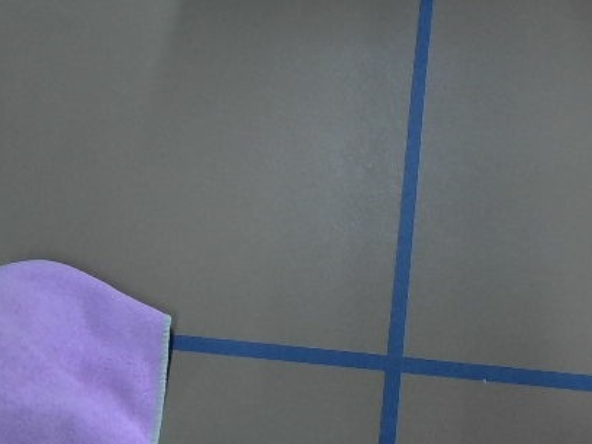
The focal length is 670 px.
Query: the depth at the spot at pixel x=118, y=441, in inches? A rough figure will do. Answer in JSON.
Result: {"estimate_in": 16}
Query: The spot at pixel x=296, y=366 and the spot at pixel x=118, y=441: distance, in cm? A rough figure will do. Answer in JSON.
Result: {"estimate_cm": 11}
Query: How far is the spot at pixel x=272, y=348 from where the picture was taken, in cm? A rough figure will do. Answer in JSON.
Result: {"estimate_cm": 43}
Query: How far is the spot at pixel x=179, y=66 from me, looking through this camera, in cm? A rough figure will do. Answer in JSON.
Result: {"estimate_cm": 53}
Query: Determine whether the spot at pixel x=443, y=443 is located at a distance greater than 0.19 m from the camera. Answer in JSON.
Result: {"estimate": true}
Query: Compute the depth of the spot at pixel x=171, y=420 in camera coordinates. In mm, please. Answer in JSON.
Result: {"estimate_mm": 416}
